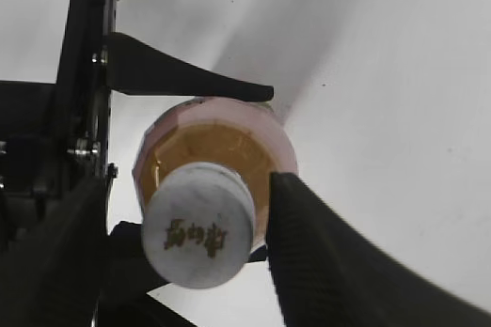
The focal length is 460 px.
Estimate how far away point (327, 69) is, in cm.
31.7
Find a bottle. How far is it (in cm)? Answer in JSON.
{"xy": [210, 154], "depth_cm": 15.4}
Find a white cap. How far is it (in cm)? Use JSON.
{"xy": [199, 215], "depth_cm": 11.6}
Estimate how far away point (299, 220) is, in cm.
9.3
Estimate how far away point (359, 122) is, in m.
0.319
